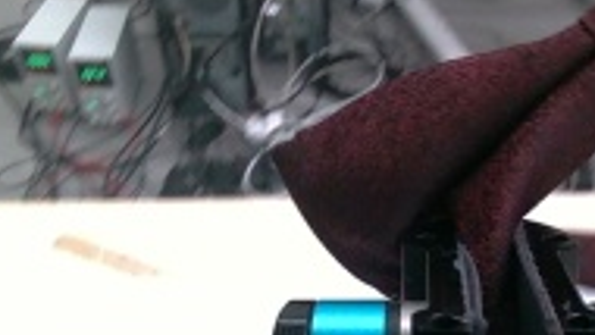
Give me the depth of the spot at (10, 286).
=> Roughly 32.4 centimeters.
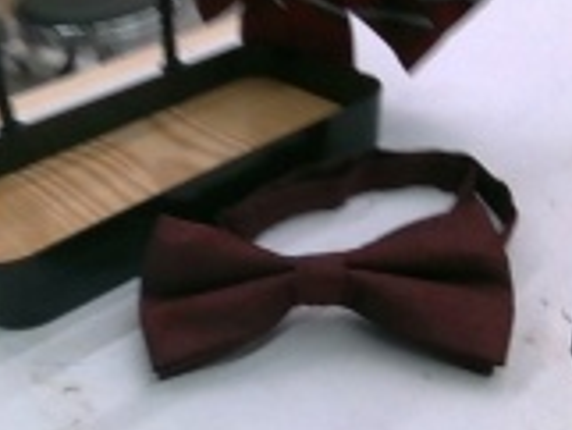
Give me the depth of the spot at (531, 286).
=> Roughly 28.2 centimeters.
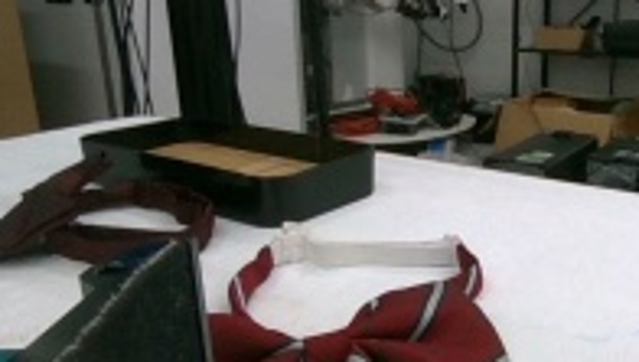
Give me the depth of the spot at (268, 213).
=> Roughly 40.9 centimeters.
